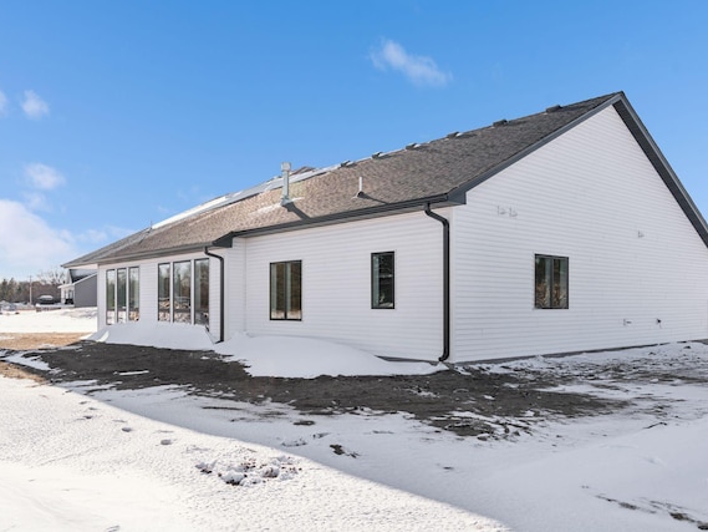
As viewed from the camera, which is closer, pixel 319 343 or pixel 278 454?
pixel 278 454

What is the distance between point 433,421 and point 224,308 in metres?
9.95

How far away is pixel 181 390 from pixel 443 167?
7436 mm

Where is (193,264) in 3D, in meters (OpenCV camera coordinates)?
(-4.74, -0.04, 16.35)

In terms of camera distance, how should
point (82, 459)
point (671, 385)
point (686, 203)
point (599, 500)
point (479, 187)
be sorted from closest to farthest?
point (599, 500) → point (82, 459) → point (671, 385) → point (479, 187) → point (686, 203)

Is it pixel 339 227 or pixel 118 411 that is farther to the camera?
pixel 339 227

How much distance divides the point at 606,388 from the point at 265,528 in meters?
7.21

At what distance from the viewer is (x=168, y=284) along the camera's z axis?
57.1 ft

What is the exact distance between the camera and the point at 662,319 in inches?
628

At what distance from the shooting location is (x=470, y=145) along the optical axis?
13.9m

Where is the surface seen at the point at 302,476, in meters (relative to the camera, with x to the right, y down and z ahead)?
(-0.39, 1.63, 4.29)

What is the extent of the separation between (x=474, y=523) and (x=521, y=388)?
224 inches

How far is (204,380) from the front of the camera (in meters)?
9.73

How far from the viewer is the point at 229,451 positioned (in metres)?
4.99

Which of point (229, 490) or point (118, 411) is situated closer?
point (229, 490)

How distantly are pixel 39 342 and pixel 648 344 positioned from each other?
61.8 ft

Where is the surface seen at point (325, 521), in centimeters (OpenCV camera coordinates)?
(-18, 158, 344)

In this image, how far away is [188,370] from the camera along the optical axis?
36.2 ft

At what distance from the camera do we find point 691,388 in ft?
29.1

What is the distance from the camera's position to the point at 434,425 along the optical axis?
6.14 metres

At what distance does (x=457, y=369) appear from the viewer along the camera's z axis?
10.4m

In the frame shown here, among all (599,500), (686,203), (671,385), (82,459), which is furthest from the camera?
(686,203)

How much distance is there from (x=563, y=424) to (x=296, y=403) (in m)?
3.40
